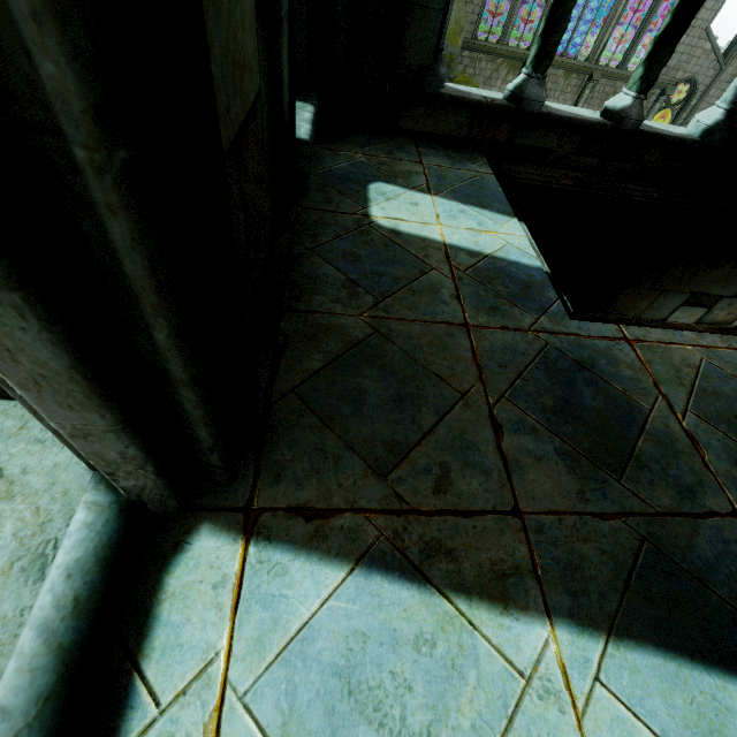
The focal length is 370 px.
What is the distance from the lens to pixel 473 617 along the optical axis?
110cm

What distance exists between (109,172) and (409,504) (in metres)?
1.19

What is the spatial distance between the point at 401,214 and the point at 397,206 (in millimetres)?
103

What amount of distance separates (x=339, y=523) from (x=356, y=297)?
3.67 feet

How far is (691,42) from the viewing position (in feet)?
79.9

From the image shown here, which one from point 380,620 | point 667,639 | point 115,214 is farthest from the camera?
point 667,639

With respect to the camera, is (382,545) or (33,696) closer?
(33,696)

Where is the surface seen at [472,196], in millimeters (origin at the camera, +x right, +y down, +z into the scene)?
(801, -1324, 2834)

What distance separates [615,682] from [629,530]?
0.49 m

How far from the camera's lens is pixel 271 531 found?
1.16 m

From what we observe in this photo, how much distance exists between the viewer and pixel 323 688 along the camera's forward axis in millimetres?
955

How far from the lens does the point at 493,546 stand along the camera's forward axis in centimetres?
124

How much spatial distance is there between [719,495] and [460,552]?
117cm

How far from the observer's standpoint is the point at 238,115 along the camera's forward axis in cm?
108

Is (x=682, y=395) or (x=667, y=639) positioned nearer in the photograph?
(x=667, y=639)

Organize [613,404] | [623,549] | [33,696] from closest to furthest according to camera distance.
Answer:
[33,696] < [623,549] < [613,404]

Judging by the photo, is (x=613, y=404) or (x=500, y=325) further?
(x=500, y=325)

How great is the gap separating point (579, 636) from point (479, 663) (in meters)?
0.34

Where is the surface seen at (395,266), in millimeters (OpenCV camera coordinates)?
(156, -587, 2123)

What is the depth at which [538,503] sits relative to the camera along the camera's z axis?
1.36 m

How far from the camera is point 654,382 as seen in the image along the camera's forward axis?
186 centimetres

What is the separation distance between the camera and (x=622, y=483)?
4.83 ft

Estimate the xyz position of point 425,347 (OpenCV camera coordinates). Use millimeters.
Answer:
(273, -102, 1766)
